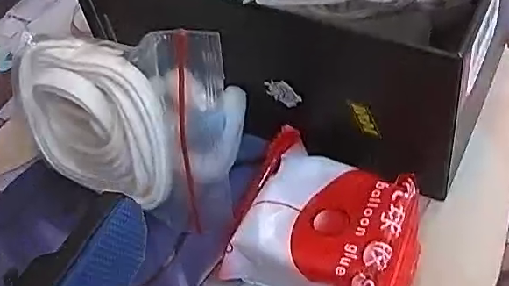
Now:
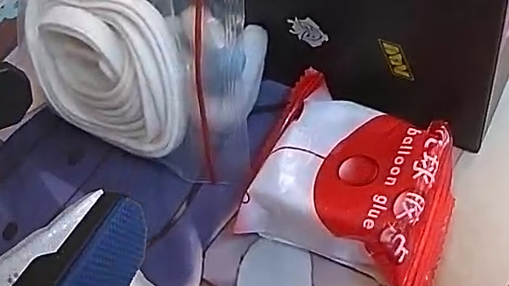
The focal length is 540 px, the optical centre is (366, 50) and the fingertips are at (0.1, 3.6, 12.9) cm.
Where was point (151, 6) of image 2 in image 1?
[137, 71]
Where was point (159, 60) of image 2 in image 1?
[146, 121]
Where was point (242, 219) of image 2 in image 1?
[226, 267]
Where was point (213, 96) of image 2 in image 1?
[197, 153]
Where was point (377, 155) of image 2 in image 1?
[348, 207]
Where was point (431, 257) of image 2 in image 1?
out of view
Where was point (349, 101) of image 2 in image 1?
[323, 156]
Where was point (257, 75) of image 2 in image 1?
[237, 133]
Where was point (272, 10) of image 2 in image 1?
[250, 72]
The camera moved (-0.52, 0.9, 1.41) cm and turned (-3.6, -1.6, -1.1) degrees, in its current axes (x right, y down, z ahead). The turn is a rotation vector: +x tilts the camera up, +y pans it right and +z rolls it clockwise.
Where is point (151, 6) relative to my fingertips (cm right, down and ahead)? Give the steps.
Same point in image 1: (137, 71)
Lens distortion: too large to triangulate
Estimated depth: about 16.3 cm
Right of the camera: about -6.9 cm
Down from the camera: about -1.4 cm
From the fingertips = (right, down, depth) - fingertips = (-6.9, -1.4, 16.3) - (0.1, 3.6, 12.9) = (-7.0, -5.0, 3.4) cm
Between the fingers? no
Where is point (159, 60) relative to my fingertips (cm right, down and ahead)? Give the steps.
Same point in image 1: (146, 121)
Lens distortion: too large to triangulate
Estimated depth: about 16.3 cm
Right of the camera: about -6.6 cm
Down from the camera: about 0.3 cm
From the fingertips = (right, down, depth) - fingertips = (-6.6, 0.3, 16.3) - (0.1, 3.6, 12.9) = (-6.7, -3.3, 3.4) cm
Between the fingers? no
